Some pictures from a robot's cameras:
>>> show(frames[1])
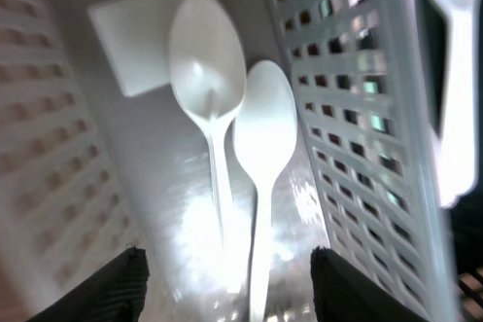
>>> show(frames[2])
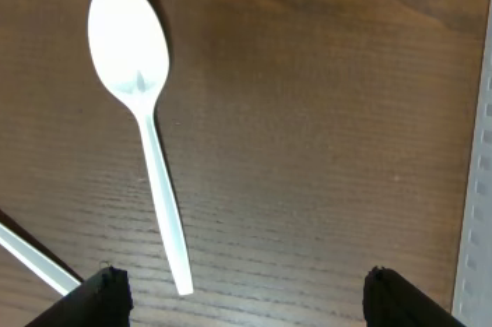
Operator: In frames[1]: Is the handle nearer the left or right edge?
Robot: Right.
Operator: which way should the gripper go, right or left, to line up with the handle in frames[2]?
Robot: Left.
